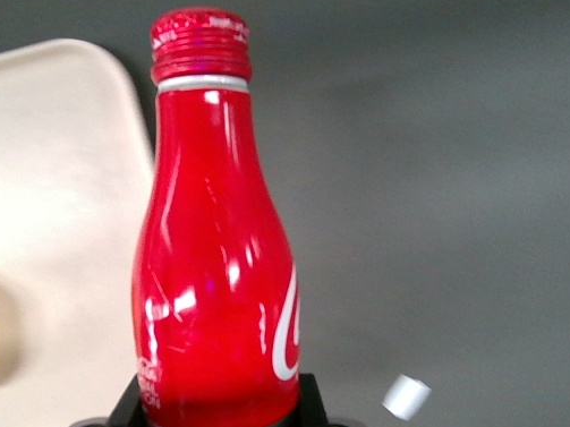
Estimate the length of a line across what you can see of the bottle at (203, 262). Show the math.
True size ~ 4.3 cm
Opposite edges: (135, 262), (292, 262)
Size in pixels = 292 - 135 = 157 px
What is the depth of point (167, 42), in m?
0.113
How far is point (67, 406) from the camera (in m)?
0.298
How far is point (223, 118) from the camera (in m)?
0.113
